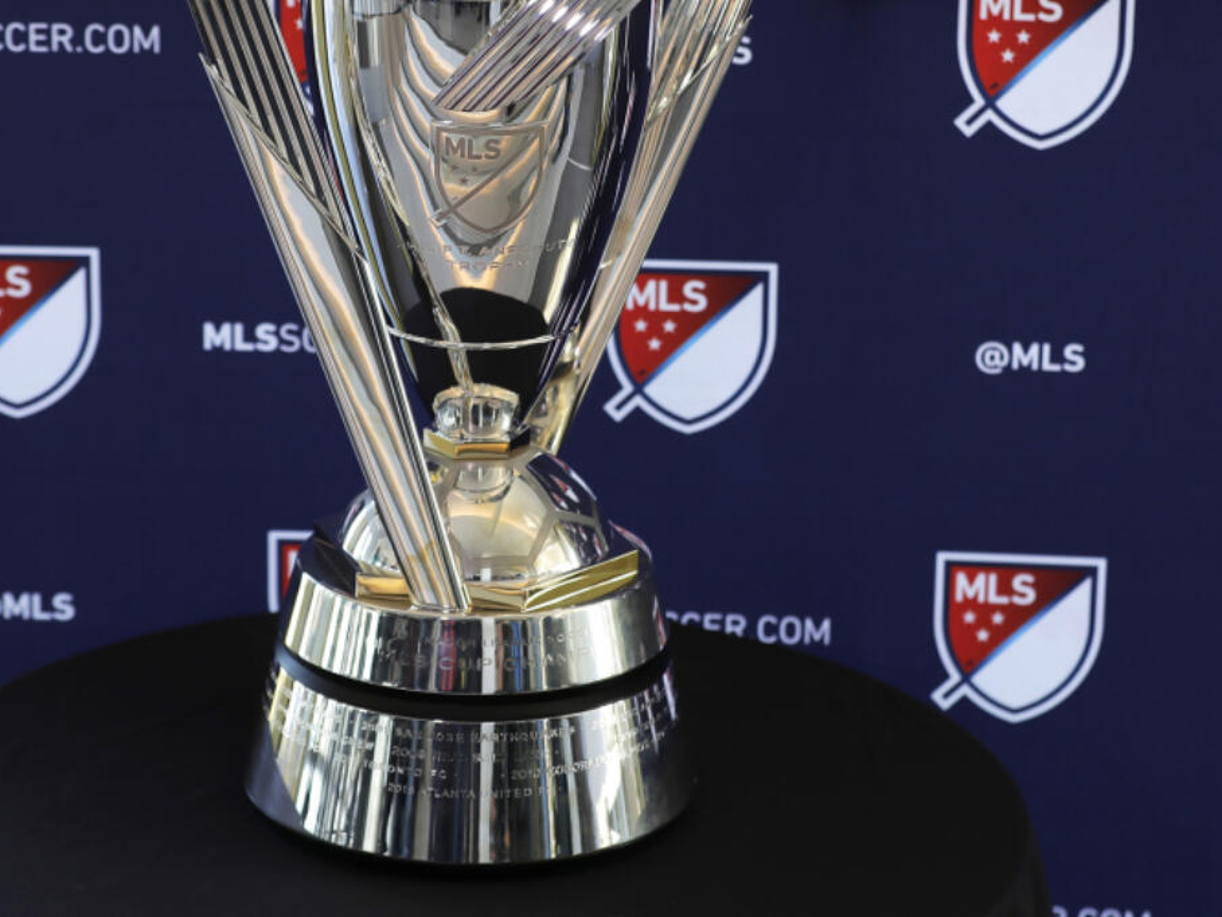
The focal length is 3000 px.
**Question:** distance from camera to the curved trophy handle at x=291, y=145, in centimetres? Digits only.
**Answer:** 156

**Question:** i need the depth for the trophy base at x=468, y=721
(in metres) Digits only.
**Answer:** 1.58

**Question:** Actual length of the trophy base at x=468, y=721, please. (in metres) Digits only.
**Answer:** 0.22

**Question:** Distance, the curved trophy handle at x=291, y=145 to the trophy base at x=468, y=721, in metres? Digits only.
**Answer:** 0.32

